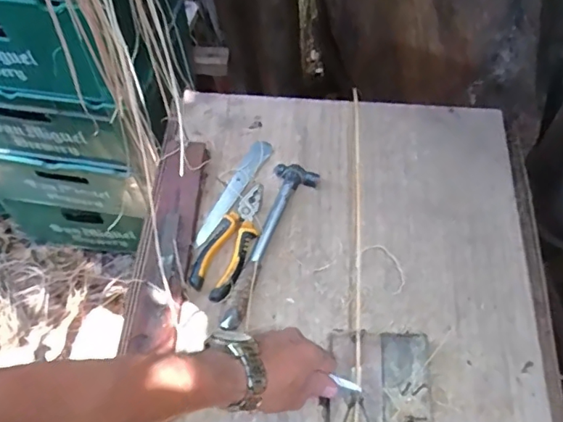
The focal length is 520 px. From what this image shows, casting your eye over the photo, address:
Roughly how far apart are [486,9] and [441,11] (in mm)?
70

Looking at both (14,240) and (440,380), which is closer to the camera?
(440,380)

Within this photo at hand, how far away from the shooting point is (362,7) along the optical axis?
88.8 cm

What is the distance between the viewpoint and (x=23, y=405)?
0.337 meters

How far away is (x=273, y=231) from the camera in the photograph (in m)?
0.653

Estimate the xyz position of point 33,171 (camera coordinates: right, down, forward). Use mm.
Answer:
(-537, -86, 1126)

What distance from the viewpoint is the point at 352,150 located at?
2.385ft

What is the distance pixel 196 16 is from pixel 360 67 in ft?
1.569

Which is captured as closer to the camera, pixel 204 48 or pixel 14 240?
pixel 204 48

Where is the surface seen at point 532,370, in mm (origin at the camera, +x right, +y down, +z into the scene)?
(281, 180, 583)

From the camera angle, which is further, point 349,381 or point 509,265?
point 509,265

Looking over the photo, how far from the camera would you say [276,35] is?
1.088 meters

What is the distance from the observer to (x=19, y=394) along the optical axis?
0.342m

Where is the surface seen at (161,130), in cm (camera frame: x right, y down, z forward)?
(-17.4, -11.7, 75.4)

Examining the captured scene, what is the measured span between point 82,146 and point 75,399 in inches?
29.03

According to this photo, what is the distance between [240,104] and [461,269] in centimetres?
38.0

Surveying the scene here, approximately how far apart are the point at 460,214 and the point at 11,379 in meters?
0.531

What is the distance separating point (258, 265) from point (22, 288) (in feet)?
3.356

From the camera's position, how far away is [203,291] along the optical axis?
2.047 feet

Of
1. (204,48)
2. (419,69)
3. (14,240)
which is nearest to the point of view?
(419,69)

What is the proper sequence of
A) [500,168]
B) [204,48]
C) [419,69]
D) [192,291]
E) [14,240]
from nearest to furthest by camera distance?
1. [192,291]
2. [500,168]
3. [419,69]
4. [204,48]
5. [14,240]

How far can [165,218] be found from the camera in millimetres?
639

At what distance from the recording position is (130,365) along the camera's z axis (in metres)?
0.403
